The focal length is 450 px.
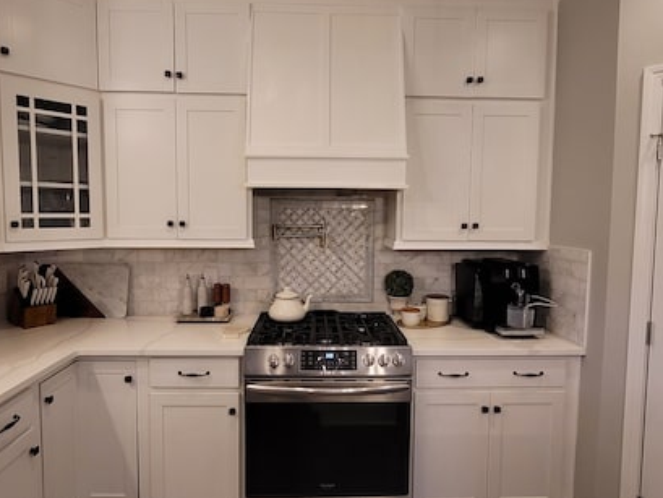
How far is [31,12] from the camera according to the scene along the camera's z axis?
1.99 m

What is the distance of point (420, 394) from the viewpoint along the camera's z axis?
7.20 feet

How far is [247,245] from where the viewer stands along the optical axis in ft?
7.87

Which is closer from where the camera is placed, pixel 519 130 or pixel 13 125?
pixel 13 125

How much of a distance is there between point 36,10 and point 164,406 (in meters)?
1.93

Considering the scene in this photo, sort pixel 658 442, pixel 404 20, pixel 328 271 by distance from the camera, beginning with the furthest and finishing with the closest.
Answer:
pixel 328 271 → pixel 404 20 → pixel 658 442

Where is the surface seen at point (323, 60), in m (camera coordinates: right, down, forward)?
(-0.04, -0.96, 2.27)

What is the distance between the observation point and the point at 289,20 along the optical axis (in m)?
2.26

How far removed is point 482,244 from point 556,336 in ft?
1.98

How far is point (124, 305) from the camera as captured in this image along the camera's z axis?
261 cm

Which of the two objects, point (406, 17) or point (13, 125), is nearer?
point (13, 125)

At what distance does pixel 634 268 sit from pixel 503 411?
880 millimetres

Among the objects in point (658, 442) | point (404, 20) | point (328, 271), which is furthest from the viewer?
point (328, 271)

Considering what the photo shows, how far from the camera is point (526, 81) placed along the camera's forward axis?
2.39 meters

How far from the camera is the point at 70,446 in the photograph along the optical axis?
6.61ft

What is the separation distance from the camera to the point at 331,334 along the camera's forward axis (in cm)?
225

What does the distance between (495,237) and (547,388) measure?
80 centimetres

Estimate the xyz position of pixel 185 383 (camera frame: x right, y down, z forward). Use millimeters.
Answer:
(-688, 631, 2095)

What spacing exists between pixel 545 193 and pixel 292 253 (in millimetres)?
1455

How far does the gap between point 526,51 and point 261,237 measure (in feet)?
5.80

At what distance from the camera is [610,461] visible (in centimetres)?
205

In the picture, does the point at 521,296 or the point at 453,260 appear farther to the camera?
the point at 453,260

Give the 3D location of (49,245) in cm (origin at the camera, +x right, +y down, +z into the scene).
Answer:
(-137, -2, 212)
